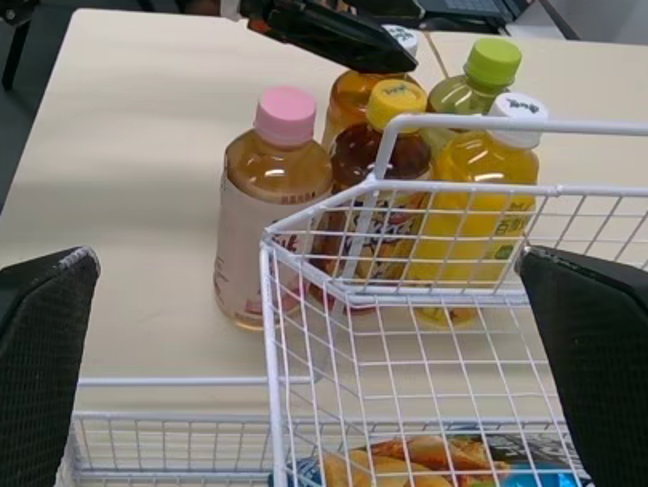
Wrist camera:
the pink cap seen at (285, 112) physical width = 3.0 cm.
